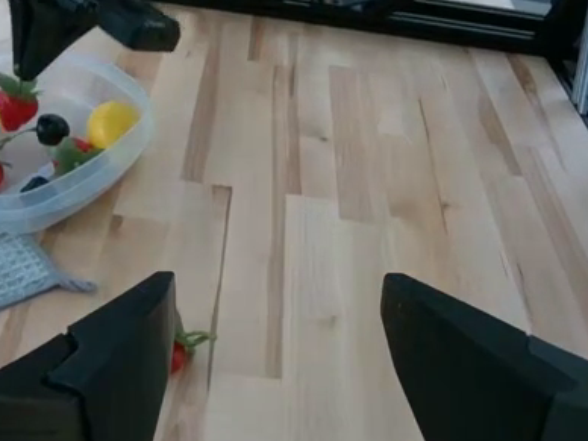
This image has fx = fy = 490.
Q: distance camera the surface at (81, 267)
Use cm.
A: approximately 33.7 centimeters
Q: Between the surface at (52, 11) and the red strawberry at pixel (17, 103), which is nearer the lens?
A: the surface at (52, 11)
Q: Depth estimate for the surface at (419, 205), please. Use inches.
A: approximately 17.7 inches
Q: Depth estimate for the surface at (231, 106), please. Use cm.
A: approximately 47.9 centimeters
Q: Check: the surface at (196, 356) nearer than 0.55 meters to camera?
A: yes
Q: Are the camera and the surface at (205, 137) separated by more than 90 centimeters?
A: no
